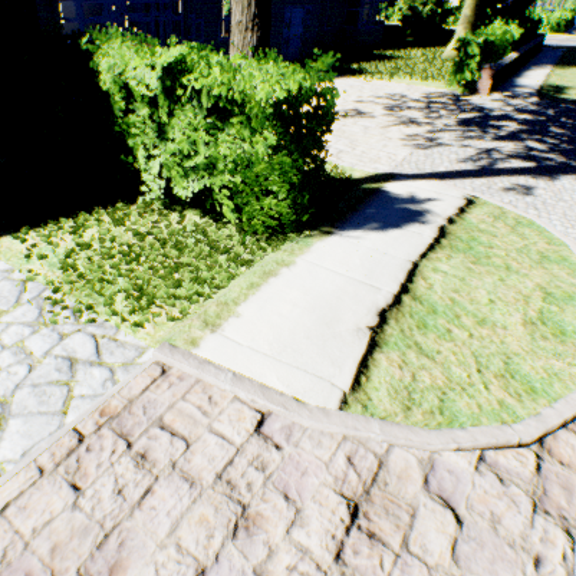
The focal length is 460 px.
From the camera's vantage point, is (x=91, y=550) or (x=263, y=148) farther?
(x=263, y=148)

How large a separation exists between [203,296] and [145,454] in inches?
77.9

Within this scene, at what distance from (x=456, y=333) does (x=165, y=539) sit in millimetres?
3237

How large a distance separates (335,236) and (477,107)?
10705 mm

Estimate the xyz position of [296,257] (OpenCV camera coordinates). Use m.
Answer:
(0.08, -0.40, 5.73)

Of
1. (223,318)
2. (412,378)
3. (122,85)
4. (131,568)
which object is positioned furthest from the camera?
(122,85)

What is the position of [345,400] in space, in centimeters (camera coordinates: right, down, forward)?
(44, 89, 395)

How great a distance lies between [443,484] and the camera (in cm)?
350

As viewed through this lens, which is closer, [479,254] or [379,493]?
[379,493]

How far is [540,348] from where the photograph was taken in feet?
15.7

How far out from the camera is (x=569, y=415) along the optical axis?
162 inches

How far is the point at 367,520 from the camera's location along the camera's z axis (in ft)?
10.5

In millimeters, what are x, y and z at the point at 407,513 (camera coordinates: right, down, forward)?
(746, 1445, 3292)

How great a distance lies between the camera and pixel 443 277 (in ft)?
18.6

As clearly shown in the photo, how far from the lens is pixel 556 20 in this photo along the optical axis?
41183 millimetres

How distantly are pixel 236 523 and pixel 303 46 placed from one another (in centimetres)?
2310

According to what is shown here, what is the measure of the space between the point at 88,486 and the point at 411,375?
273cm

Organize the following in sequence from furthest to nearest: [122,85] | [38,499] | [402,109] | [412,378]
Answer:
[402,109] > [122,85] > [412,378] > [38,499]

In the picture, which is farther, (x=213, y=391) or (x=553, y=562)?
(x=213, y=391)

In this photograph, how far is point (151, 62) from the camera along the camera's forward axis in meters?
5.62

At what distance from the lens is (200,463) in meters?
3.38

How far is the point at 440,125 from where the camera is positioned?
12147 millimetres

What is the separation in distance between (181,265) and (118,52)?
315cm
